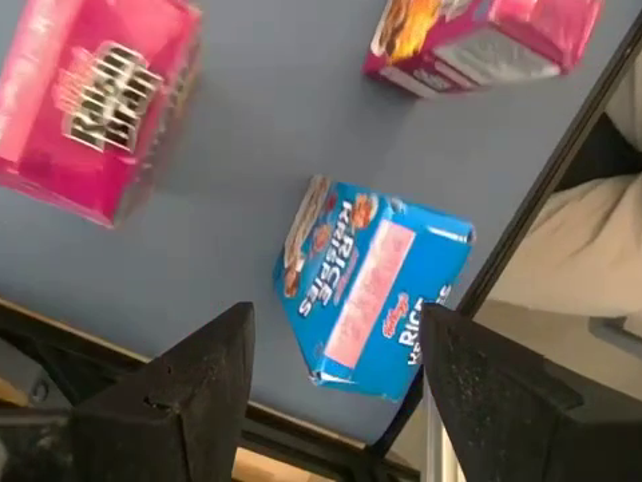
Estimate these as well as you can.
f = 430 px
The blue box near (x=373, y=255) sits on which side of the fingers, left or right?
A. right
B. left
A
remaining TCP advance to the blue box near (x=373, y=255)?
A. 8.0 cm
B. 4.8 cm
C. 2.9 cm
B
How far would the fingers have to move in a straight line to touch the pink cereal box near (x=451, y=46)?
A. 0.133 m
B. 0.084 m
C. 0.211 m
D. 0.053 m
A
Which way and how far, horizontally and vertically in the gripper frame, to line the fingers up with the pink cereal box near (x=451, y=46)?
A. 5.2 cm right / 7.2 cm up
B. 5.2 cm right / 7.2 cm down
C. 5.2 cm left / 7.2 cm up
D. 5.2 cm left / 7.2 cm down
A
